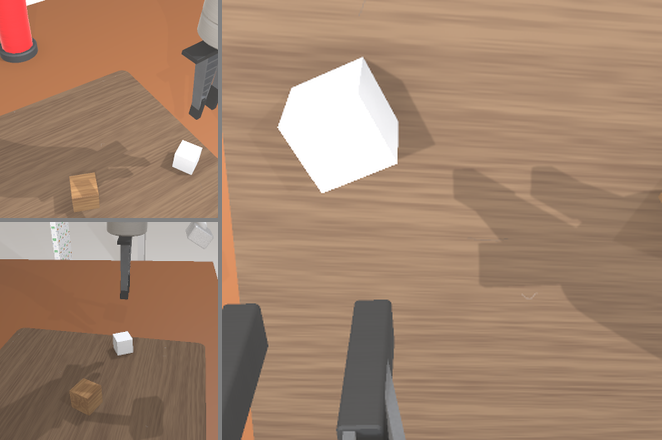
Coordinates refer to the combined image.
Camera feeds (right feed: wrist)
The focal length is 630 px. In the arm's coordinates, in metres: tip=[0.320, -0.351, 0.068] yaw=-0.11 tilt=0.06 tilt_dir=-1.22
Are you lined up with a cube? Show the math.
Cube: pixel (340, 125)
Going straight down, the gripper lands at: (343, 129)
Offset right in the picture ≈ -0.001 m
Offset up in the picture ≈ 0.001 m
Picture right, in the arm's axes = (cos(yaw), sin(yaw)) = (cos(-0.11), sin(-0.11)) = (0.994, -0.110)
Picture up, in the arm's axes = (-sin(yaw), cos(yaw)) = (0.110, 0.994)
Move = offset right · picture right + offset up · picture up = -0.001 · (0.994, -0.110) + 0.001 · (0.110, 0.994) = (-0.001, 0.001) m
Target = tip + move = (0.320, -0.351) + (-0.001, 0.001) = (0.319, -0.350) m
Distance to move = √((-0.001)² + 0.001²) = 0.001 m
Lined up (within 0.02 m)? 0.001 < 0.02, so yes
